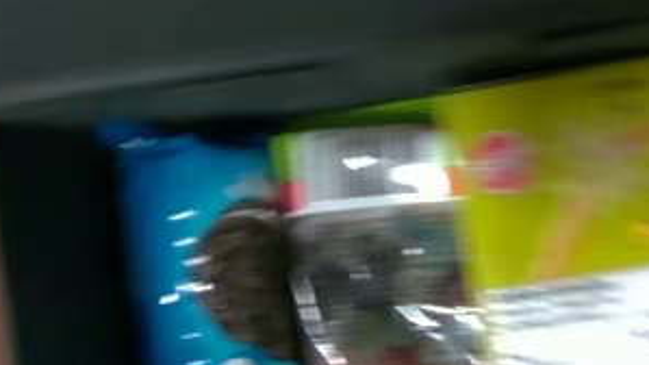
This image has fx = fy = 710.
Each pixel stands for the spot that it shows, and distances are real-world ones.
- How far is the spot at (324, 168) located from the spot at (506, 255)?
- 5.9 centimetres
- Tell me how far it is between the spot at (31, 277) and the spot at (600, 303).
- 12.6 centimetres
- checking depth order, the spot at (324, 168) or the spot at (61, 111) nearer the camera?
- the spot at (61, 111)
- whats closer to the camera the spot at (506, 255) or the spot at (209, 335)
- the spot at (506, 255)
- i need the depth for the spot at (31, 277)
- 16.5 centimetres
- Which is farther from the spot the photo was taken from, the spot at (600, 303) or the spot at (179, 253)?
- the spot at (179, 253)
- Length of the straight line joining the spot at (209, 335) and the spot at (61, 111)?
- 6.4 centimetres
